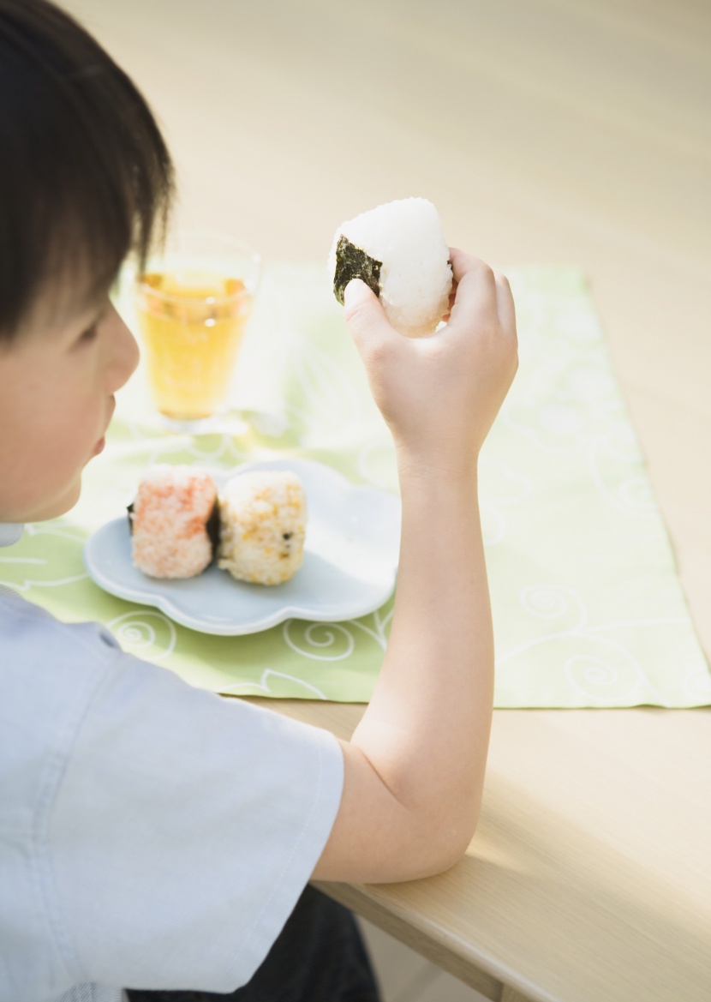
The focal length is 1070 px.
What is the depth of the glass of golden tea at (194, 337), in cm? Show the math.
Opposite edges: (195, 271), (195, 419)
True span ≈ 13.1 cm
Span in the image = 419 - 271 = 148 px
Depth = focal length * true span / span in the image = 1070 * 13.1 / 148 = 94.7 cm
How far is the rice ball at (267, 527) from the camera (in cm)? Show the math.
Opposite edges: (262, 470), (262, 584)
True span ≈ 8.0 cm
Span in the image = 584 - 470 = 114 px
Depth = focal length * true span / span in the image = 1070 * 8.0 / 114 = 75.1 cm
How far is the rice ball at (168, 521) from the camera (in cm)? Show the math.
Opposite edges: (173, 466), (173, 579)
True span ≈ 7.9 cm
Span in the image = 579 - 466 = 113 px
Depth = focal length * true span / span in the image = 1070 * 7.9 / 113 = 74.8 cm
